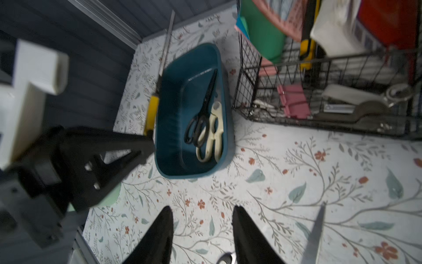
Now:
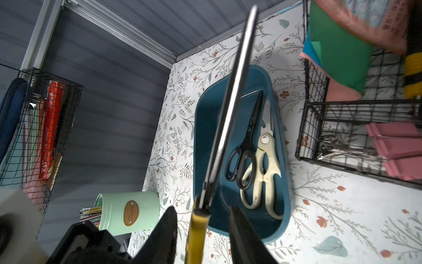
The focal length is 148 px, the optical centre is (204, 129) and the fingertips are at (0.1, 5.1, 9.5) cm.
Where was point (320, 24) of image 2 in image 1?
[249, 9]
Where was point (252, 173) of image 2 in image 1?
[205, 134]
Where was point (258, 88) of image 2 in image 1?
[212, 66]
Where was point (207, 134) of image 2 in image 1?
[170, 106]
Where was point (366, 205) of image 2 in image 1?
[277, 143]
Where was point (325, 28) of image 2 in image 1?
[253, 13]
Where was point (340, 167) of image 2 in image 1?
[264, 119]
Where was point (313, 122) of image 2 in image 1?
[247, 86]
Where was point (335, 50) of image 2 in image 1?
[259, 31]
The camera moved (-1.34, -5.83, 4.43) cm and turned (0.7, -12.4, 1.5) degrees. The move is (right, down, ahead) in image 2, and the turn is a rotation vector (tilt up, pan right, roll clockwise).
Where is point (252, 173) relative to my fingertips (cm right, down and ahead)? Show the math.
In image 1: (205, 134)
Lens distortion: small, but non-square pixels can throw off triangulation
Depth by eye ≈ 24.7 cm
Right of the camera ≈ 8.0 cm
Down from the camera ≈ 6.9 cm
From the fingertips = (right, down, depth) - fingertips = (8.0, 6.9, 24.7) - (0.1, 5.1, 9.5) = (7.9, 1.8, 15.2) cm
Between the fingers? no
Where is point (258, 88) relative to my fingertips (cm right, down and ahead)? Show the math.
In image 1: (212, 66)
Lens distortion: small, but non-square pixels can throw off triangulation
Depth by eye ≈ 28.0 cm
Right of the camera ≈ 10.2 cm
Down from the camera ≈ -7.2 cm
From the fingertips = (right, down, depth) - fingertips = (10.2, -7.2, 28.0) - (0.1, 5.1, 9.5) = (10.1, -12.3, 18.5) cm
Between the fingers? no
